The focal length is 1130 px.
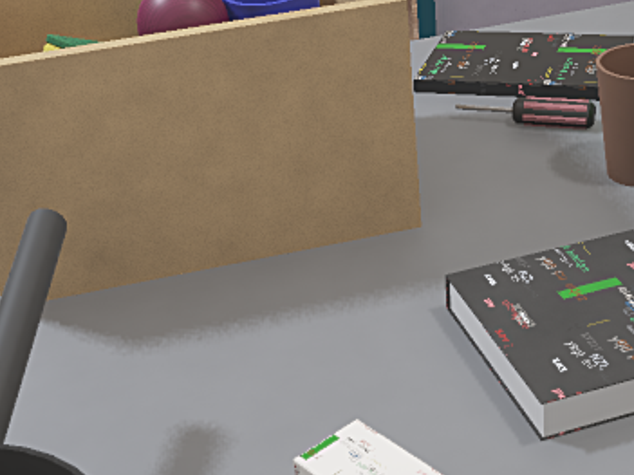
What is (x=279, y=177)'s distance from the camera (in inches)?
31.00

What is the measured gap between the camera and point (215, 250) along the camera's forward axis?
804 millimetres

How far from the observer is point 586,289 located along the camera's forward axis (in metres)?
0.687

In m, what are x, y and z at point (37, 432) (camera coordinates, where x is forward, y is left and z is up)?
(0.667, 0.164, -0.114)

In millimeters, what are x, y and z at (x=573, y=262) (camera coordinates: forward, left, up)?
(716, -163, -16)

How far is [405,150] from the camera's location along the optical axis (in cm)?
79.8

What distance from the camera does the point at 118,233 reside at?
78.2cm

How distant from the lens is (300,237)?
2.667 feet

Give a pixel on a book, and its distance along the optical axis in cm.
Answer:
(515, 64), 104.7 cm

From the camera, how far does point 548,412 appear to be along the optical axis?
0.604m

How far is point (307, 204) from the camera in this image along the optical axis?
802mm
